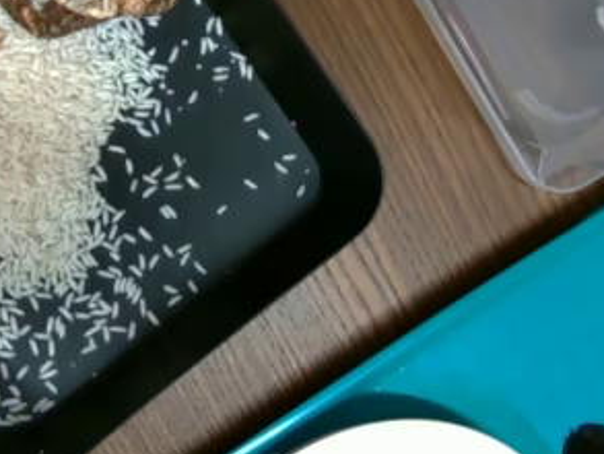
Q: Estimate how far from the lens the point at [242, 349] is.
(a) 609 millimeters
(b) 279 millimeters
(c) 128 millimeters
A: (b) 279 millimeters
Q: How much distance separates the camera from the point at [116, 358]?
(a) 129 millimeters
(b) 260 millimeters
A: (b) 260 millimeters
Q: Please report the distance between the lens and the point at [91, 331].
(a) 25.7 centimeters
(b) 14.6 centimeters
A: (a) 25.7 centimeters
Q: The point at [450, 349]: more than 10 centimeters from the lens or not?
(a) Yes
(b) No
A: (a) Yes
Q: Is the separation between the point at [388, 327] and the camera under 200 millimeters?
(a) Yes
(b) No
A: (b) No
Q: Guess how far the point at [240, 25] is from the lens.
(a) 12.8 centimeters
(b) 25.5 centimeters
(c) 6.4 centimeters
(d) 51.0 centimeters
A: (b) 25.5 centimeters
